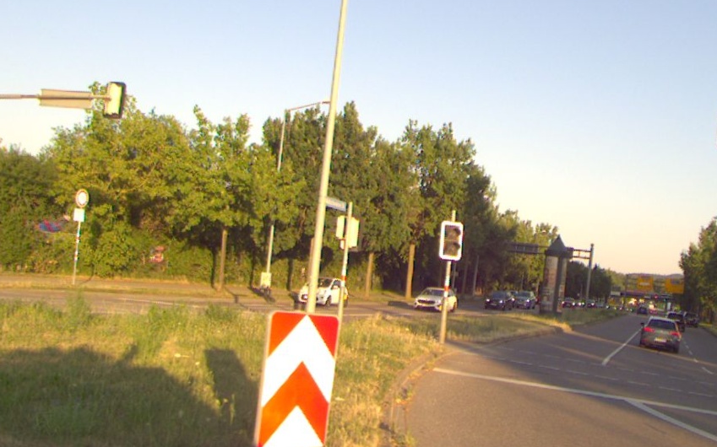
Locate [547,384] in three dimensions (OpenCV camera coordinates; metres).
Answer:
(3.72, 3.03, 15.89)

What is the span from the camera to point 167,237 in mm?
45331

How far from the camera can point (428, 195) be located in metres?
67.7

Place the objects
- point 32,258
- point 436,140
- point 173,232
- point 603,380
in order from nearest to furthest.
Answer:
point 603,380
point 32,258
point 173,232
point 436,140

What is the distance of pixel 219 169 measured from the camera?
39.4 metres

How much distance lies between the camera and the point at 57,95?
24652 mm

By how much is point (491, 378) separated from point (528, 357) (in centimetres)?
675

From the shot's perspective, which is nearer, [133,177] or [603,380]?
[603,380]

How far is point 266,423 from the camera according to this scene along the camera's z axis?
23.2 ft

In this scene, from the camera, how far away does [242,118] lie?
1540 inches

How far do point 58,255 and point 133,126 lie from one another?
690 cm

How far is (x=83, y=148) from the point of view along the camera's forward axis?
3991 cm

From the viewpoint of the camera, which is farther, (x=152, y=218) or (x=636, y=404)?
(x=152, y=218)

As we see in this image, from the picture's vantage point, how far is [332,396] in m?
4.84

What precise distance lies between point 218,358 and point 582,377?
395 inches

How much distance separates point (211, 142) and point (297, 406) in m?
35.6

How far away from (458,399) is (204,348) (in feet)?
12.5

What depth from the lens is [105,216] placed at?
3894cm

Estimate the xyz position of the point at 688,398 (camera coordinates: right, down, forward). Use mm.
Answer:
(6883, 3490, 16609)

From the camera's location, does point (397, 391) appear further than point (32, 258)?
No

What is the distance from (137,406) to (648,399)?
11.3 meters

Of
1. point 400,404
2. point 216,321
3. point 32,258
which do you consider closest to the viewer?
point 400,404

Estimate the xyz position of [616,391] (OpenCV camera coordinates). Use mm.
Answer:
(5121, 3202, 15923)
